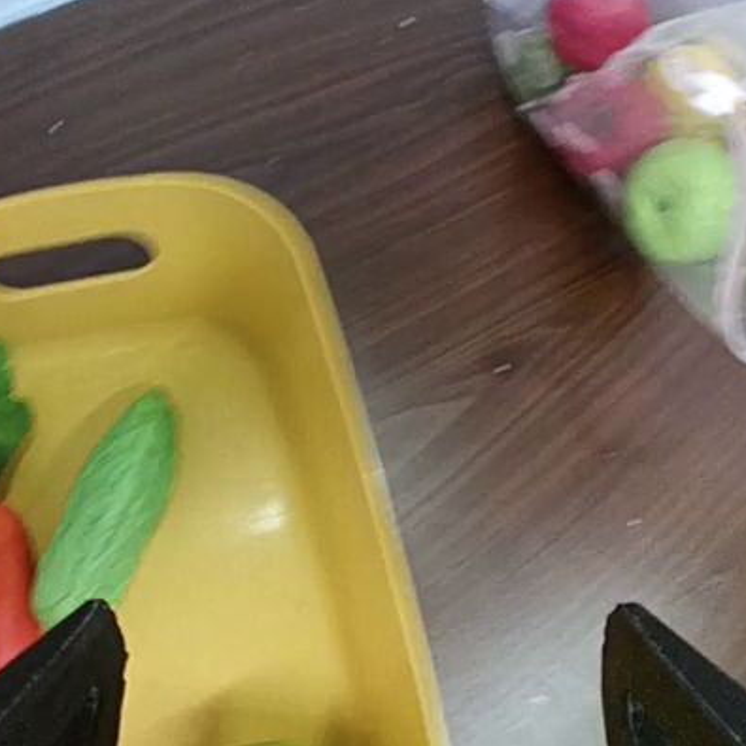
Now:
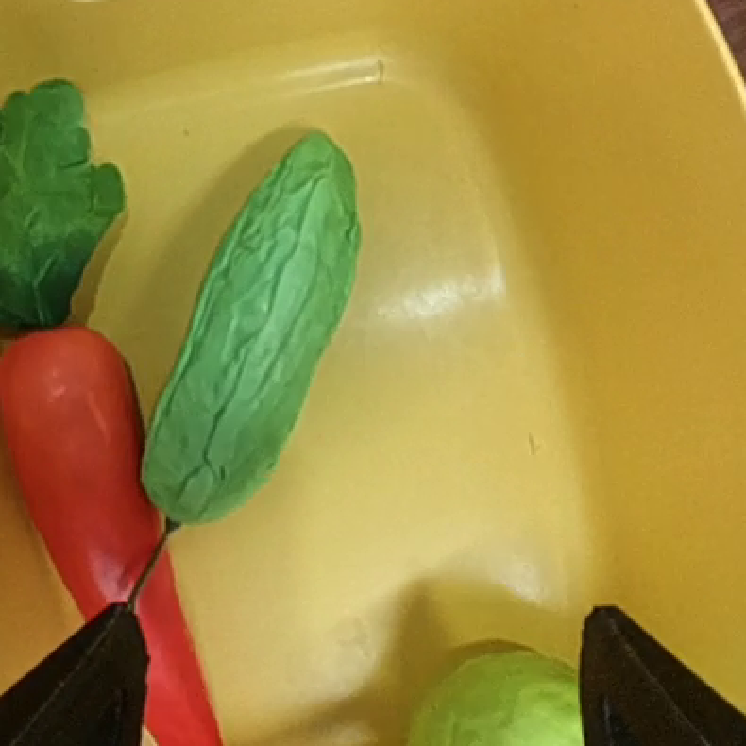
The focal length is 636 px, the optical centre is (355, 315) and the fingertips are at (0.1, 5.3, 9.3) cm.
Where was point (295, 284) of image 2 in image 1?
[130, 487]
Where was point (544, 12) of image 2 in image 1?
[282, 318]
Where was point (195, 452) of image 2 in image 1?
[62, 587]
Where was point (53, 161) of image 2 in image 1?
out of view
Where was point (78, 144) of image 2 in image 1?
[2, 384]
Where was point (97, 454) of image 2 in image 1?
[1, 583]
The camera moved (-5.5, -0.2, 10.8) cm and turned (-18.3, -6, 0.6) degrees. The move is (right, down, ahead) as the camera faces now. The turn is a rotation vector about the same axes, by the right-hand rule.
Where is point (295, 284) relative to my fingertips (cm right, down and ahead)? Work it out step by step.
Same point in image 1: (130, 487)
Lens distortion: too large to triangulate
Depth by eye ≈ 17.7 cm
Right of the camera = (x - centre x) * depth / focal length = (295 - 355) * 17.7 / 636 = -1.7 cm
Down from the camera = (y - centre y) * depth / focal length = (284 - 315) * 17.7 / 636 = -0.9 cm
Offset = (right, down, depth) - fingertips = (-1.7, -0.9, 17.7) - (0.1, 5.3, 9.3) = (-1.8, -6.2, 8.4) cm
Would closing now pinch that exact spot? no
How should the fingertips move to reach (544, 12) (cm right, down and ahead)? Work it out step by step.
Same point in image 1: (282, 318)
Lens distortion: too large to triangulate
Depth by eye ≈ 15.4 cm
Right of the camera ≈ 5.1 cm
Down from the camera ≈ -8.2 cm
Offset = (right, down, depth) - fingertips = (5.1, -8.2, 15.4) - (0.1, 5.3, 9.3) = (5.0, -13.5, 6.1) cm
Would closing now pinch that exact spot? no
